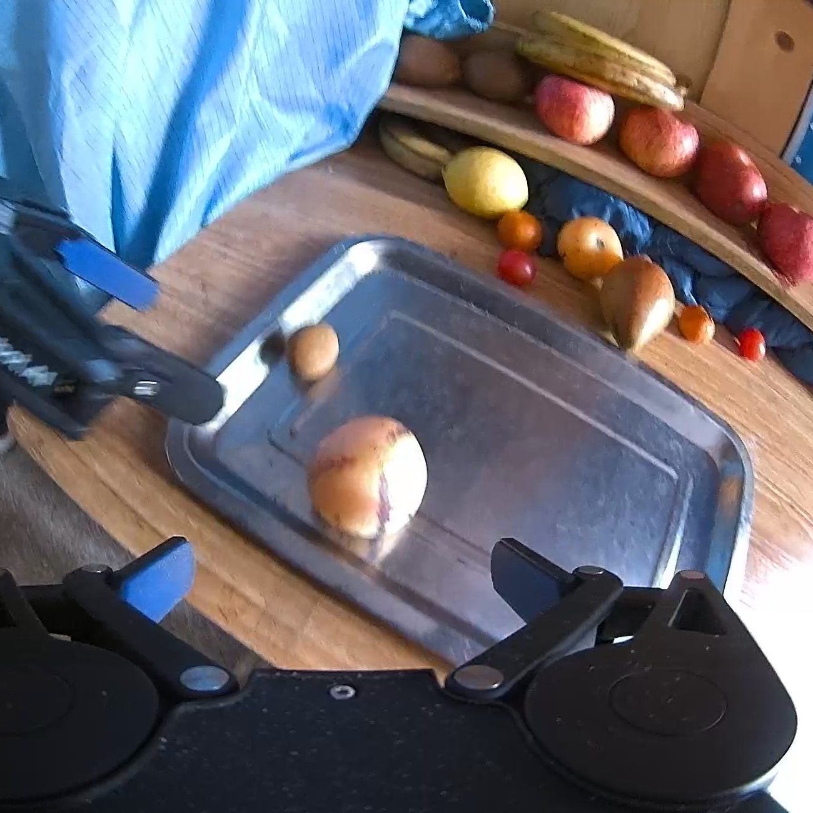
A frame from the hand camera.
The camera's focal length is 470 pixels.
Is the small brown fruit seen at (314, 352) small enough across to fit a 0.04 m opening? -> Yep.
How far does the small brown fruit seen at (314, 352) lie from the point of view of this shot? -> 0.231 m.
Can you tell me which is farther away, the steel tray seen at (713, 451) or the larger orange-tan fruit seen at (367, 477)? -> The steel tray.
